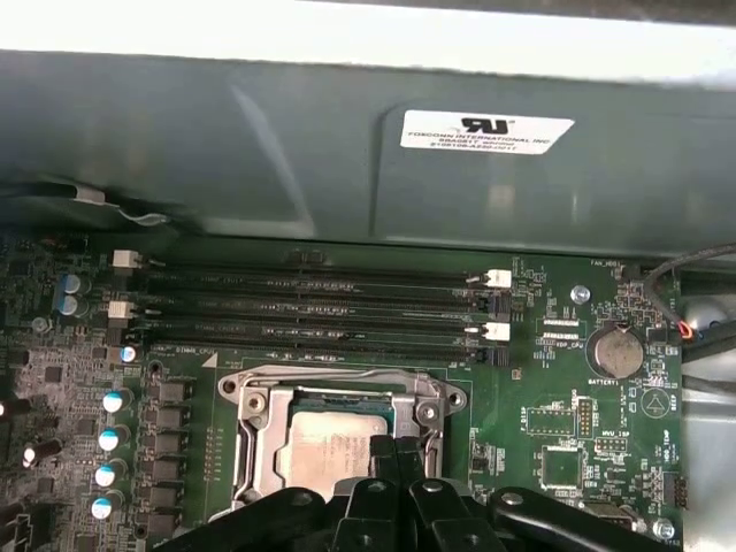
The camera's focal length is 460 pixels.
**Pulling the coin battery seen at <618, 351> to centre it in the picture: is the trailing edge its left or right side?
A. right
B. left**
A. right

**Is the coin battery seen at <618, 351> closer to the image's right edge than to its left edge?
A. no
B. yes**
B. yes

